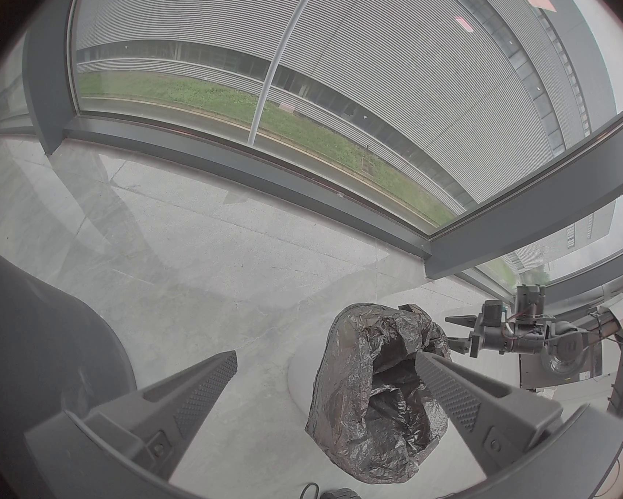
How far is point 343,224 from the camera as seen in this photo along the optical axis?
22.87 inches

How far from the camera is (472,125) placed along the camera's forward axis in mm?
309

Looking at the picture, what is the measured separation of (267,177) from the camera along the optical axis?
47.2cm

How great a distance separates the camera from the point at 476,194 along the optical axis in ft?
1.55

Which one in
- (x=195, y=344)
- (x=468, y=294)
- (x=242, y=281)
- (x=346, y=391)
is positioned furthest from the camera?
(x=468, y=294)

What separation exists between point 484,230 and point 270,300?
2.263ft

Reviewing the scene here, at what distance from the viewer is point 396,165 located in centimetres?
46.8

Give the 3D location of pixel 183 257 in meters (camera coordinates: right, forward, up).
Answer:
(-0.269, 0.357, -0.013)

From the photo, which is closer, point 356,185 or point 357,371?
point 357,371

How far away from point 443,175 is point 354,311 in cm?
49.7

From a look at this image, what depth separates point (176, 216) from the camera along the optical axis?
382 millimetres

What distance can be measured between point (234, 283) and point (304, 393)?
273 mm

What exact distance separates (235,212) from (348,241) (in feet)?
1.06

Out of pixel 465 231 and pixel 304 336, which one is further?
pixel 465 231

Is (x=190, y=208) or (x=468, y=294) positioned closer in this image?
(x=190, y=208)

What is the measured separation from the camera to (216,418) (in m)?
0.26

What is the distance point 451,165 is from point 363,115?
278mm

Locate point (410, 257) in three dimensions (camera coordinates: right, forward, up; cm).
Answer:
(37.9, 66.8, -2.7)

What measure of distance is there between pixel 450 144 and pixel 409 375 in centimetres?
52.8

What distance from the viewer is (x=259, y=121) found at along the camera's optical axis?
41.1 centimetres

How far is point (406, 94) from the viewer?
305 mm

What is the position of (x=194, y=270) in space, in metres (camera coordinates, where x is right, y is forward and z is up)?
(-0.241, 0.357, -0.041)

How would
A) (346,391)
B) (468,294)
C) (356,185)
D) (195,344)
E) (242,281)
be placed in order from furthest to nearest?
(468,294) → (356,185) → (242,281) → (195,344) → (346,391)
